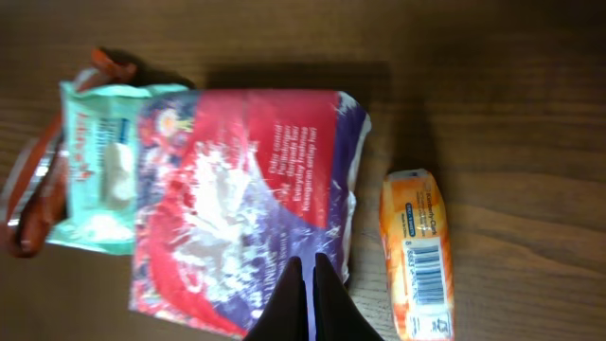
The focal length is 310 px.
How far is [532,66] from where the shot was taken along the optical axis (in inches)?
6.37

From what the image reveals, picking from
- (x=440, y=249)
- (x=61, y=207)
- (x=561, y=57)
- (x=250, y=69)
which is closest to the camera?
(x=440, y=249)

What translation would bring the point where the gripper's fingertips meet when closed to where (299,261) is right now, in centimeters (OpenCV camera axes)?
(0.0, -0.8, -0.6)

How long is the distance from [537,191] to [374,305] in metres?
0.11

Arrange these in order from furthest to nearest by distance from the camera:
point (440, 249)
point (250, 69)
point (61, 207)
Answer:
point (61, 207), point (250, 69), point (440, 249)

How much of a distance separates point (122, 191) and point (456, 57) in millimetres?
218

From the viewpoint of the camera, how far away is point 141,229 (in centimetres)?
16.9

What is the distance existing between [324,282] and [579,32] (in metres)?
0.19

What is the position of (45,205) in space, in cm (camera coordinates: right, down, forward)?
(-19.3, 2.7, 23.1)

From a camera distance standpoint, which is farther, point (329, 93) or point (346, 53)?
point (346, 53)

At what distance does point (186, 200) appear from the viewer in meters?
0.16

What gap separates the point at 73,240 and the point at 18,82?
0.18 metres

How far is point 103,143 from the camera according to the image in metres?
0.19

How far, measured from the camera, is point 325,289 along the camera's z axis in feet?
0.23

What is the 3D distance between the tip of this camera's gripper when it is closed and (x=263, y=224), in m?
0.05

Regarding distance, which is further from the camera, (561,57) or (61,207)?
(61,207)

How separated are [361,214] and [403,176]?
0.200 feet

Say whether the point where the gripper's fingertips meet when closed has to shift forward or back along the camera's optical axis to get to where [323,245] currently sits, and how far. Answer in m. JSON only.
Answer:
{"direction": "forward", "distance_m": 0.047}

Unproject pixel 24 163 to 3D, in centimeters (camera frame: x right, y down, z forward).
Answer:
(-20.2, -0.4, 22.3)

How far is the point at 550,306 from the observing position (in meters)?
0.16

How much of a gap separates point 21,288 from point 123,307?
120 millimetres

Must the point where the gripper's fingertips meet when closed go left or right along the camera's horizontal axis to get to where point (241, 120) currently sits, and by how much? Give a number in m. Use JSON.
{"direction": "left", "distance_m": 0.028}

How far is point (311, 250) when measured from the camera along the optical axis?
0.14 meters

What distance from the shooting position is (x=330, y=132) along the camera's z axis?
138 millimetres

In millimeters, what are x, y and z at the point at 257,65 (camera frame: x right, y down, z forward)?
(-29, -70, 208)

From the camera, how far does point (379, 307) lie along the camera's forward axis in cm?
19.0

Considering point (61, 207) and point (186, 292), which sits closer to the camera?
point (186, 292)
